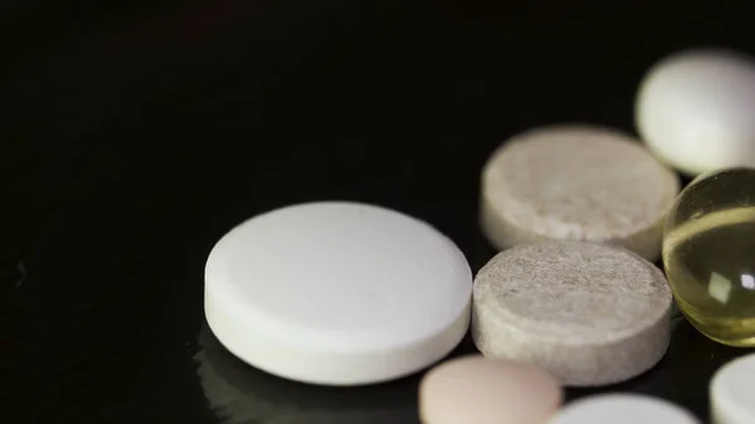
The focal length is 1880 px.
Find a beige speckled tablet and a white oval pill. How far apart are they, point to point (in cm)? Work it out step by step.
Beige speckled tablet: at (573, 310), depth ≈ 8.9 cm
White oval pill: at (336, 293), depth ≈ 9.0 cm
Offset across the image ≈ 1.1 cm
Depth offset = 9.0 - 8.9 = 0.1 cm
Total distance = √(offset across the image² + depth offset²) = √(1.1² + 0.1²) = 1.1 cm
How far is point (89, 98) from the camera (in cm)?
11.4
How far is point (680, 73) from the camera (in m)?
0.105
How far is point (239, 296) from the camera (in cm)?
8.9
